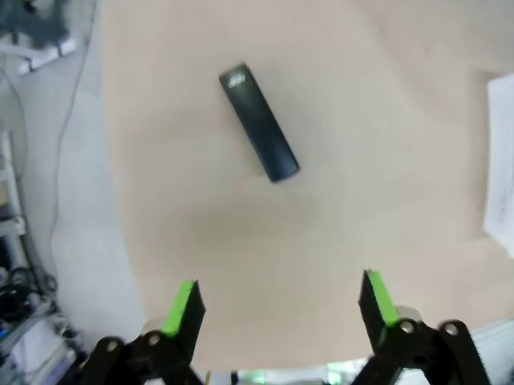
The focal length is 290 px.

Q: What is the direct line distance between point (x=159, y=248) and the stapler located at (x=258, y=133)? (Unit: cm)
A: 19.0cm
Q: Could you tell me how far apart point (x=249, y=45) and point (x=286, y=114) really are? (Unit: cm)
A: 8.8cm
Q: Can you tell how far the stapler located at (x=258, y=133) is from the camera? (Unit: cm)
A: 27.1cm
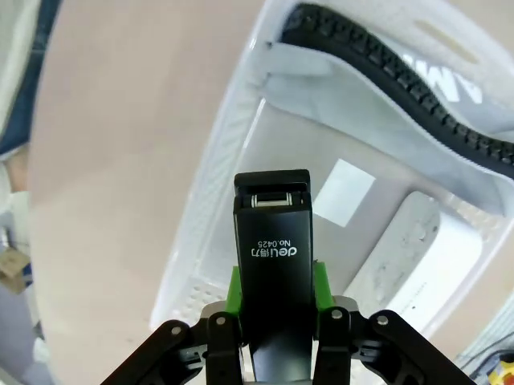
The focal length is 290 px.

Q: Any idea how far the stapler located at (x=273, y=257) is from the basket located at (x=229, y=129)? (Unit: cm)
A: 15.6cm
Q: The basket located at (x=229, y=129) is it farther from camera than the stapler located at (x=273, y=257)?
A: Yes
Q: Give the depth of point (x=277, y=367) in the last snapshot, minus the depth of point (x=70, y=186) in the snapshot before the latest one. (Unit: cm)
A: -108.2cm
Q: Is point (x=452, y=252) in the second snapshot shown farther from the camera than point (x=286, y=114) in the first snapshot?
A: No
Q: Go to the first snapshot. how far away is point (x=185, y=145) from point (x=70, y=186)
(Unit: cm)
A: 123.7cm
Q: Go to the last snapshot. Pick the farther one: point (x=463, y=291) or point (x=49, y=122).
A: Point (x=463, y=291)
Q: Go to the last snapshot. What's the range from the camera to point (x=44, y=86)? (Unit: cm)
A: 22.7cm
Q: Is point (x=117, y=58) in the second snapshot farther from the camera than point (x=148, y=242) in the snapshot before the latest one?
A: No
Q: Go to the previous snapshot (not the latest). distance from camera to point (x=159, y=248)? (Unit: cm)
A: 34.5cm
